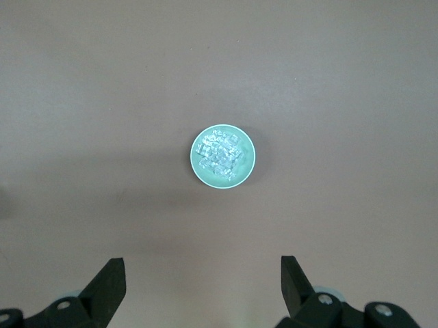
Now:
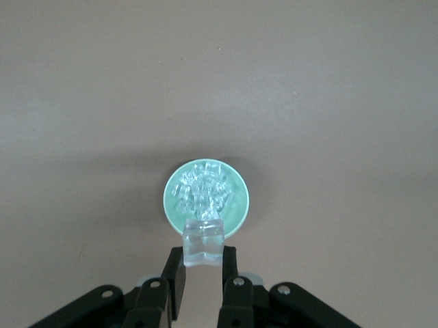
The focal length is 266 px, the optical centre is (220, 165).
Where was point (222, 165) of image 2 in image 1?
[236, 131]
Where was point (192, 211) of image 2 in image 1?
[212, 166]
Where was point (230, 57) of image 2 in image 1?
[246, 47]
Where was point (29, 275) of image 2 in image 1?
[81, 213]
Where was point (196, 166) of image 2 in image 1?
[215, 131]
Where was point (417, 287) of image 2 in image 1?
[384, 238]
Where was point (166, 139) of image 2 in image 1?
[193, 110]
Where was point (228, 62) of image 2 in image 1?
[244, 52]
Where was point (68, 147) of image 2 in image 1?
[117, 113]
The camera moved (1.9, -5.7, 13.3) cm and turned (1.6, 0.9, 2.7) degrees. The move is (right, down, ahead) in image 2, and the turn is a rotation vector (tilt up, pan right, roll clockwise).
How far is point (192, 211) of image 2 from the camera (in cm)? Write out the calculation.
In image 1: (212, 166)
Lens distortion: small
With the camera's turn undone = (212, 166) rotated by (-1.6, -0.9, -2.7) degrees = (208, 174)
Disparity in y = 174 - 211 = -37 px
Pixels from centre = 174 - 165 = 9 px
Depth = (focal length * move down - pixels from centre * move ahead) / disparity = (266 * (-5.7) - 9 * 13.3) / (-37) = (-1516.2 - 119.7) / (-37) = -1635.9 / (-37) = 44.2 cm
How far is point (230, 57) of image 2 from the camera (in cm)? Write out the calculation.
In image 1: (246, 47)
Lens distortion: small
With the camera's turn undone = (246, 47) rotated by (-1.6, -0.9, -2.7) degrees = (236, 55)
Disparity in x = 236 - 230 = 6 px, too small to triangulate
Estimated depth ~ 43.5 cm
